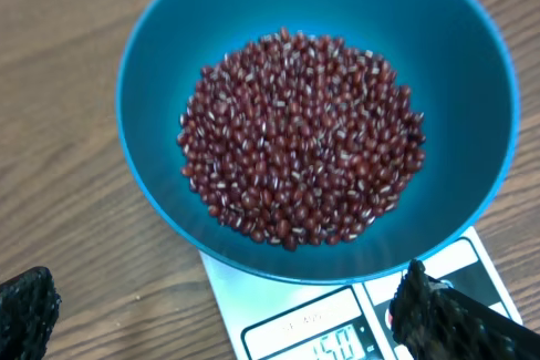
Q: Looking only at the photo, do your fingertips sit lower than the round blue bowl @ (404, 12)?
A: yes
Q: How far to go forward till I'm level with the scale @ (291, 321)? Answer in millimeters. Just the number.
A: 69
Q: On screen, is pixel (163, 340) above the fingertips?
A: no
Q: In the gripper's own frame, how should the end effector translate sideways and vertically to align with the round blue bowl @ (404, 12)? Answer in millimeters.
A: right: 91, up: 60
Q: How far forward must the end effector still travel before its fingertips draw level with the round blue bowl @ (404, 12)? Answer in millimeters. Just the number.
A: 133
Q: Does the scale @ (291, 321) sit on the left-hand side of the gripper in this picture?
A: no
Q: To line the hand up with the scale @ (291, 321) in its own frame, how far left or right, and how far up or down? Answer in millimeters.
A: right: 33, down: 95
